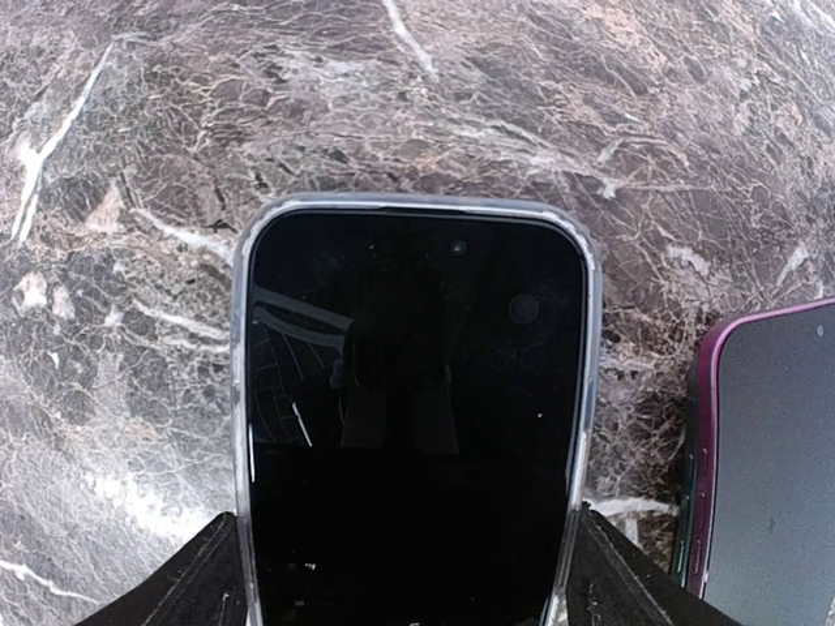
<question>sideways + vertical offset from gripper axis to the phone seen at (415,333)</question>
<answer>0.002 meters right / 0.045 meters up</answer>
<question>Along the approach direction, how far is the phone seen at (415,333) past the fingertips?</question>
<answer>around 0.018 meters</answer>
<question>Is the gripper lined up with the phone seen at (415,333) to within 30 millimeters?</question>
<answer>no</answer>
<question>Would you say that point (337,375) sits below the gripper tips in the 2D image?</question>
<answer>no</answer>
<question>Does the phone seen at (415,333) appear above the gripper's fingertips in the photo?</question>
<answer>yes</answer>
